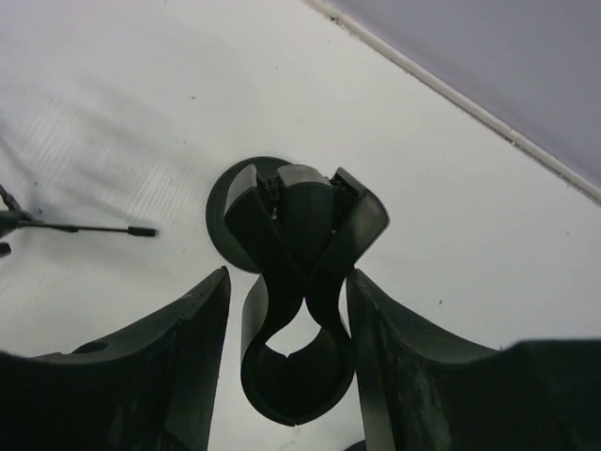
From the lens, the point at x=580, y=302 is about 0.43 m away.
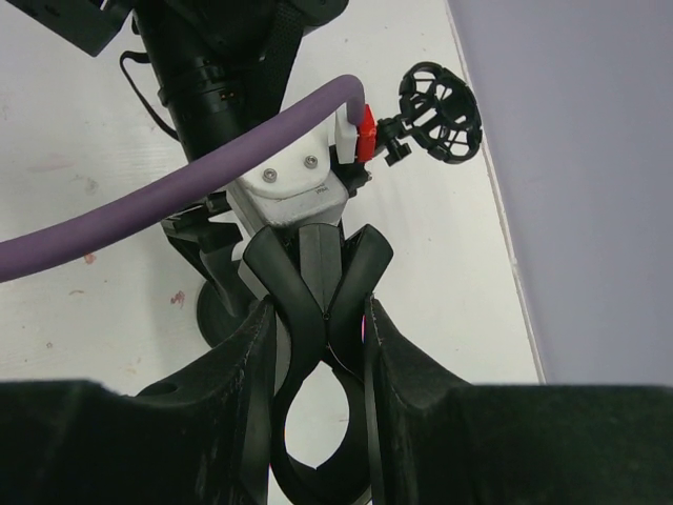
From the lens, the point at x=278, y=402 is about 0.12 m away.
